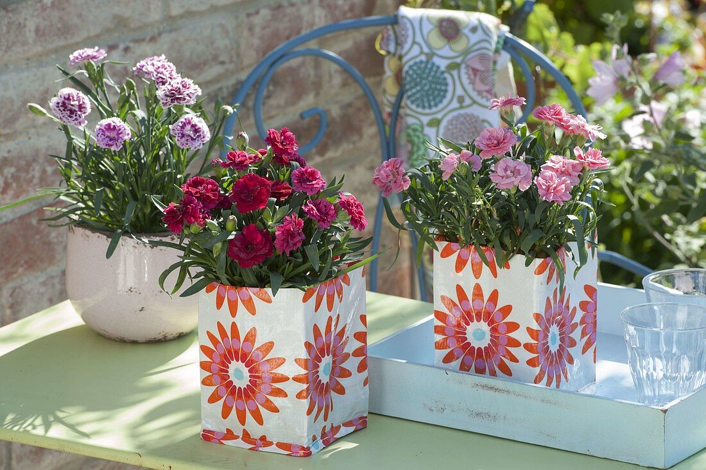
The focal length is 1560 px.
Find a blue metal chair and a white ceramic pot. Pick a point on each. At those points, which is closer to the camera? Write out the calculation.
Blue metal chair: at (379, 121), depth ≈ 215.3 cm
White ceramic pot: at (126, 288), depth ≈ 148.2 cm
Depths: 148.2 < 215.3
Closer: white ceramic pot
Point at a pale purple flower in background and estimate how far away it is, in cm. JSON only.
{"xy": [609, 74], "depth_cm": 202.1}
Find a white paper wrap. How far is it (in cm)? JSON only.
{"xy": [283, 365], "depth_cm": 125.9}
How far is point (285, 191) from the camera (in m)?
1.26
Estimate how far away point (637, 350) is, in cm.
130.1
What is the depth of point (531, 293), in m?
1.30
